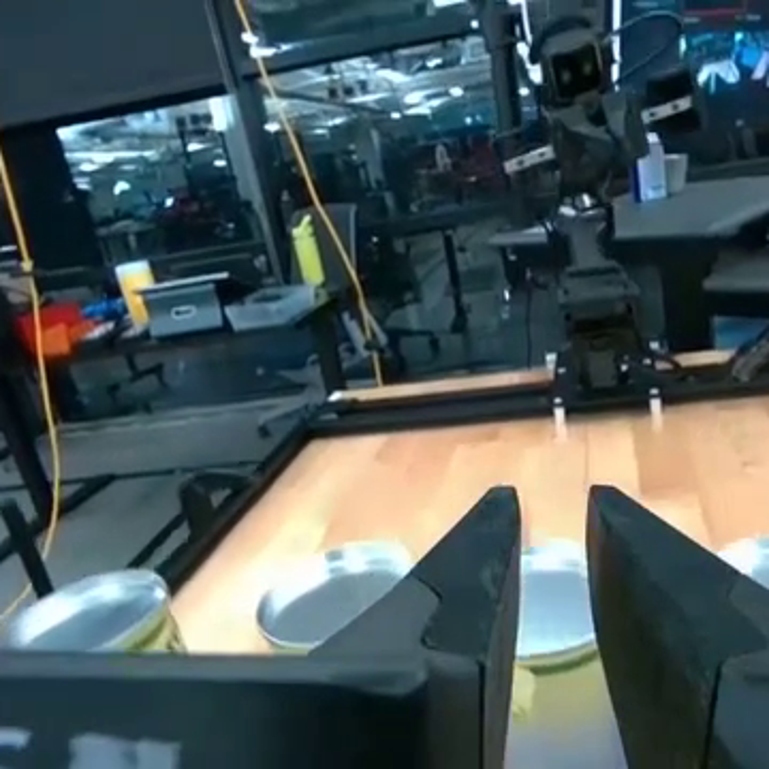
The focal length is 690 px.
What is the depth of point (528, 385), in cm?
86.1
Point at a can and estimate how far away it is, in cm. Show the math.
Location: (330, 599)
Opposite edges: (268, 638), (389, 544)
Apparent span = √((389 − 268)² + (638 − 544)²) = 153 px
Actual span ≈ 6.3 cm
Distance from the camera = focal length × actual span ÷ apparent span = 690 × 6.3 ÷ 153 = 28.4 cm
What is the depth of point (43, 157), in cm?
369.3
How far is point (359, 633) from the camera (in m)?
0.063
